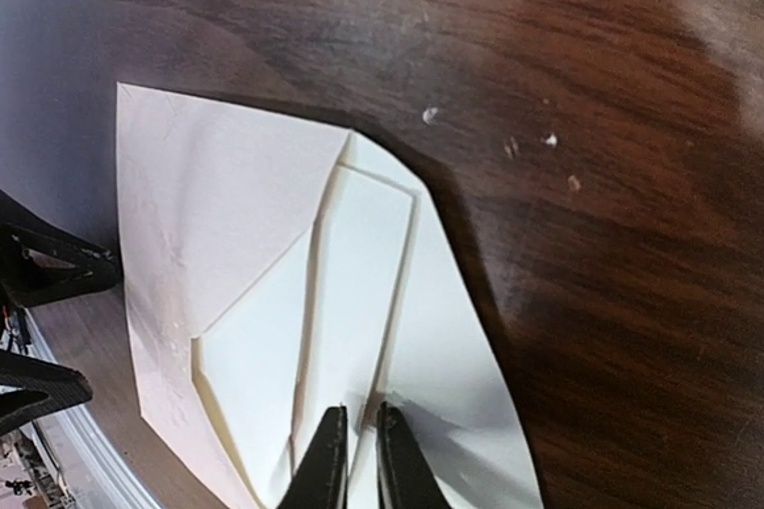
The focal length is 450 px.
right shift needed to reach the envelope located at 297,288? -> no
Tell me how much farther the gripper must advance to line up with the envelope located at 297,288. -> 0.8 inches
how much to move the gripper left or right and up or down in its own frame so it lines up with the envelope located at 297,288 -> 0.6 inches left, 1.0 inches up
